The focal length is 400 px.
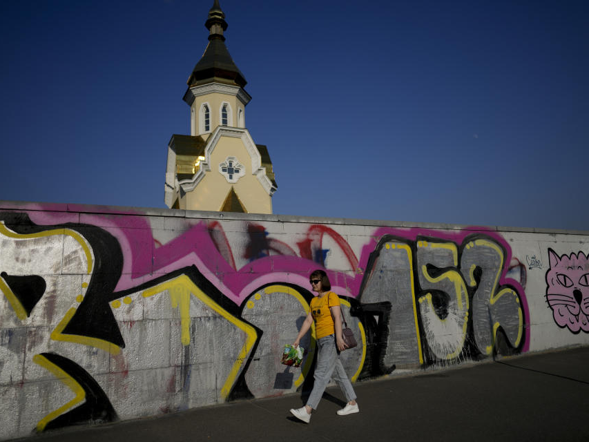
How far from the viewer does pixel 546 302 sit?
856 cm

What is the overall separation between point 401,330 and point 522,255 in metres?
3.72

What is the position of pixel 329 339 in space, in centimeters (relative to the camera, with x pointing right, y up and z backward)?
(42, -140, -470)

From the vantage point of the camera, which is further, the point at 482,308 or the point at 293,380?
the point at 482,308

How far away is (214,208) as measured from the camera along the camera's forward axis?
73.6 feet

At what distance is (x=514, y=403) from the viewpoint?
16.2 ft

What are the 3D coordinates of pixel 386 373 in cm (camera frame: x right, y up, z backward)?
(153, -255, -658)

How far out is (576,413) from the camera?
448 centimetres

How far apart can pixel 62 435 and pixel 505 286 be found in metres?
7.92

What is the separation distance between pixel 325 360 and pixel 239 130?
20914mm

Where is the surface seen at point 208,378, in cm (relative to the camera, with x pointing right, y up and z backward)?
(-115, -213, -541)

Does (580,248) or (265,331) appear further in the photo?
(580,248)

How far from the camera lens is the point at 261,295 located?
593 cm

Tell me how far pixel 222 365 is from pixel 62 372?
190 centimetres

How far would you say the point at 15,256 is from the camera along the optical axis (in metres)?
4.78

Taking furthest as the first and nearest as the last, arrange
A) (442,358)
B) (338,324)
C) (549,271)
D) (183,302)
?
(549,271), (442,358), (183,302), (338,324)

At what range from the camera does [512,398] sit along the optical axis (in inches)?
203

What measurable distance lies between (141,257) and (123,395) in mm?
1698

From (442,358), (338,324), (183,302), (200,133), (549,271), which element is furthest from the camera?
(200,133)

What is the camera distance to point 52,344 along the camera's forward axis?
475cm

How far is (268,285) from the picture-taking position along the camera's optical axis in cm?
601

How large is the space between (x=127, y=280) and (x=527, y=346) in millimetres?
7837

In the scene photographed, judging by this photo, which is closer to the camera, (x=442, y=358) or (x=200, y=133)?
(x=442, y=358)
